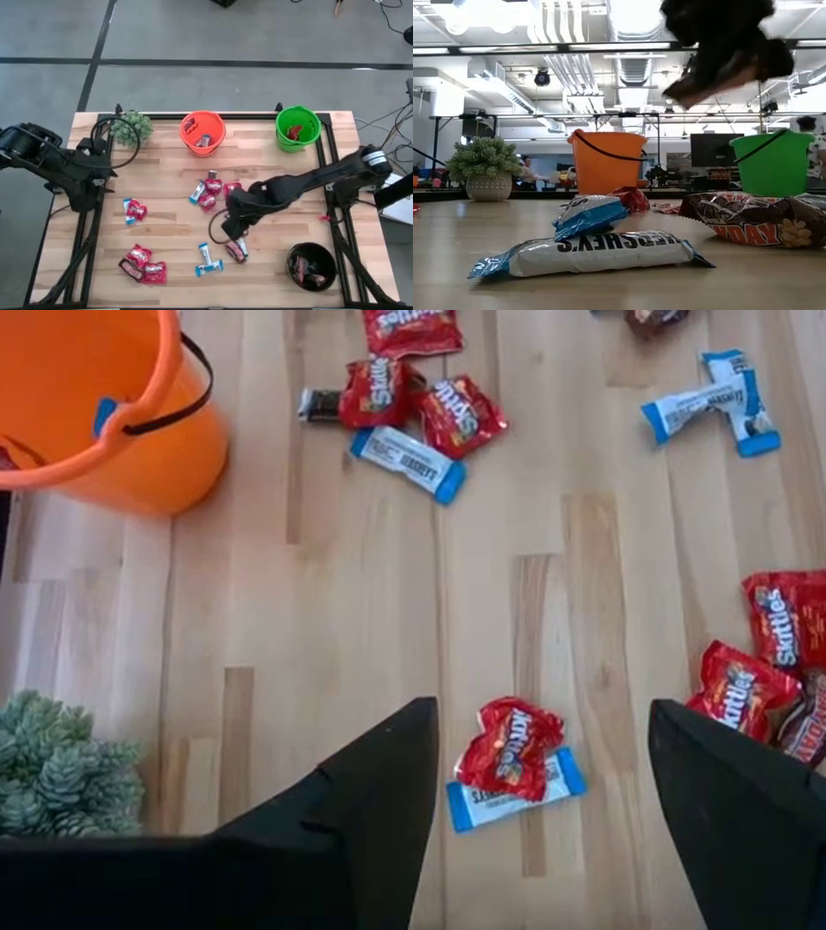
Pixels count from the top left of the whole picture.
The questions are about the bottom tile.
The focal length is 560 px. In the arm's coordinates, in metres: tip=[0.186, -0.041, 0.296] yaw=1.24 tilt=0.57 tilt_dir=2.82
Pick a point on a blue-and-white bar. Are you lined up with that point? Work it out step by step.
Blue-and-white bar: pixel (513, 804)
Going straight down, the gripper lands at: (515, 744)
Error right in the picture: about -0.001 m
Error up in the picture: about -0.041 m
Picture right, in the arm's axes = (cos(yaw), sin(yaw)) = (cos(1.24), sin(1.24)) = (0.325, 0.946)
Picture up, in the arm's axes = (-sin(yaw), cos(yaw)) = (-0.946, 0.325)
Move = error right * picture right + error up * picture up = -0.001 * (0.325, 0.946) + (-0.041) * (-0.946, 0.325) = (0.038, -0.014) m
Goal = tip + move = (0.186, -0.041) + (0.038, -0.014) = (0.224, -0.055) m
Length of the move = sqrt(0.038^2 + (-0.014)^2) = 0.040 m
Lined up (within 0.02 m)? 0.040 >= 0.02, so no
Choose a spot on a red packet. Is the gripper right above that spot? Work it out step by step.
Red packet: pixel (507, 744)
Going straight down, the gripper lands at: (515, 744)
Error right in the picture: about -0.005 m
Error up in the picture: about -0.001 m
Picture right, in the arm's axes = (cos(yaw), sin(yaw)) = (cos(1.24), sin(1.24)) = (0.325, 0.946)
Picture up, in the arm's axes = (-sin(yaw), cos(yaw)) = (-0.946, 0.325)
Move = error right * picture right + error up * picture up = -0.005 * (0.325, 0.946) + (-0.001) * (-0.946, 0.325) = (-0.001, -0.005) m
Goal = tip + move = (0.186, -0.041) + (-0.001, -0.005) = (0.185, -0.046) m
Length of the move = sqrt((-0.001)^2 + (-0.005)^2) = 0.005 m
Lined up (within 0.02 m)? 0.005 < 0.02, so yes
